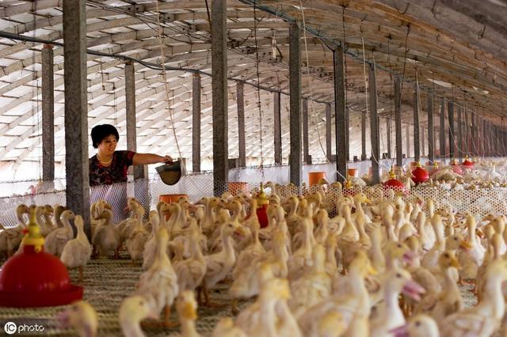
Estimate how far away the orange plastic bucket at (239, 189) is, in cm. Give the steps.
Endpoints: (227, 188), (248, 188)
True size: about 28.2 cm
Size in the image = 248 - 227 = 21 px
Focal length: about 720 px
Distance from the camera = focal length * true size / size in the image = 720 * 28.2 / 21 = 966.9 cm
